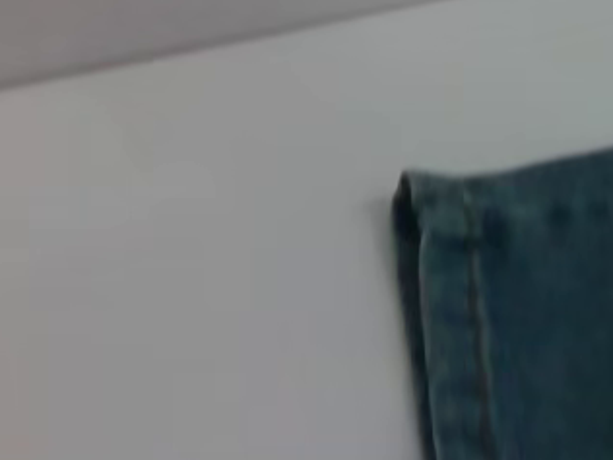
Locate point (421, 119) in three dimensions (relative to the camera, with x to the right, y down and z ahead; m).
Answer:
(0.039, -0.037, 0.396)

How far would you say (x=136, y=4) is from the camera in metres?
0.406

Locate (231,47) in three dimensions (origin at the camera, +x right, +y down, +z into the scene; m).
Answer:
(-0.027, -0.066, 0.429)

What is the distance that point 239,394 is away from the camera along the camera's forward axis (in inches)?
13.21

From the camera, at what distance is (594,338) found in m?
0.330

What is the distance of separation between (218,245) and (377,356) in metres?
0.065

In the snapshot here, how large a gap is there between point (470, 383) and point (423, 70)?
0.429 ft

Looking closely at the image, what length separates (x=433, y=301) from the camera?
34.4 centimetres

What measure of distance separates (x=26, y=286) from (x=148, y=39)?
4.03 inches

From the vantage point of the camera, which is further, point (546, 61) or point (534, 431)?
point (546, 61)

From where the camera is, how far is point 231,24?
424mm

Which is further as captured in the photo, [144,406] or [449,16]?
[449,16]

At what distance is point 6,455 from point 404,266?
12.3 cm

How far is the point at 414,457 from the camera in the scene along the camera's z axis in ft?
1.046

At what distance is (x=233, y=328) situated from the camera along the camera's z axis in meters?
0.350

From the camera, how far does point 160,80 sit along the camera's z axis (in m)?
0.422

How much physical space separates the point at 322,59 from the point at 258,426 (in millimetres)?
149

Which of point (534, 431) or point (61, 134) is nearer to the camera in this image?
point (534, 431)

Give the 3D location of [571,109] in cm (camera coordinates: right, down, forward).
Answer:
(8.9, -4.1, 39.3)

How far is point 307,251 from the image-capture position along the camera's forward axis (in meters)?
0.365

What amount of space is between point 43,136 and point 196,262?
3.24 inches
